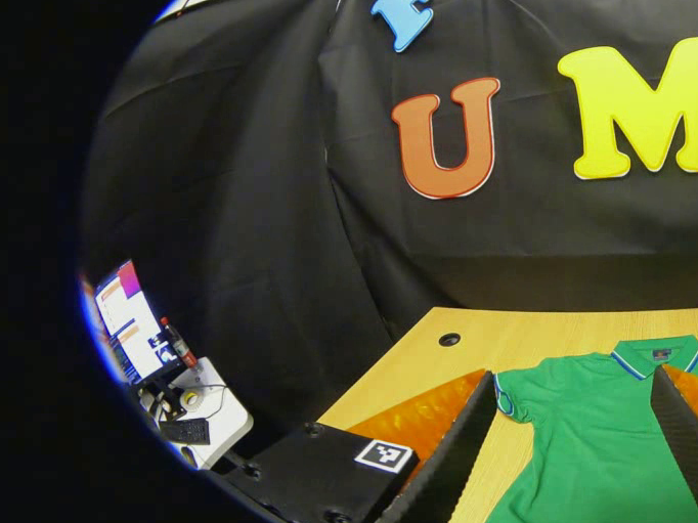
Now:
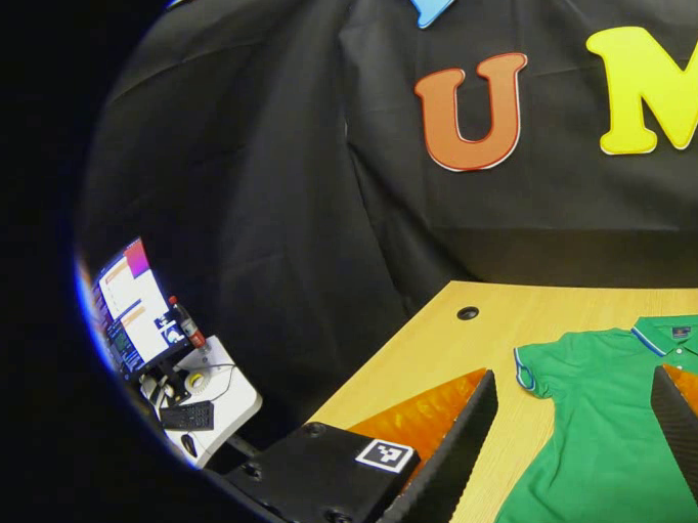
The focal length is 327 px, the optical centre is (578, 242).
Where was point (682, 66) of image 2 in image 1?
[653, 85]
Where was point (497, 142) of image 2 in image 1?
[473, 169]
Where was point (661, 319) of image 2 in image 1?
[641, 343]
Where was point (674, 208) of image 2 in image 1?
[650, 230]
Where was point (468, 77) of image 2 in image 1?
[443, 103]
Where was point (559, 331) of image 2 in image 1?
[539, 356]
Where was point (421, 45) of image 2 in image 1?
[397, 70]
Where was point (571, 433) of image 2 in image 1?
[550, 456]
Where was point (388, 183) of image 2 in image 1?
[368, 210]
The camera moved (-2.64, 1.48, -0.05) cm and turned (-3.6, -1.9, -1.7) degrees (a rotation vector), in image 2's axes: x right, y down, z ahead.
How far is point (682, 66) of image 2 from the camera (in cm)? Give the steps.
In image 1: (653, 85)
Lens distortion: too large to triangulate
Estimated depth ≈ 49.5 cm
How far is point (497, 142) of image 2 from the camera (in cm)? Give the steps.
In image 1: (473, 169)
Lens distortion: too large to triangulate
Estimated depth ≈ 65.7 cm
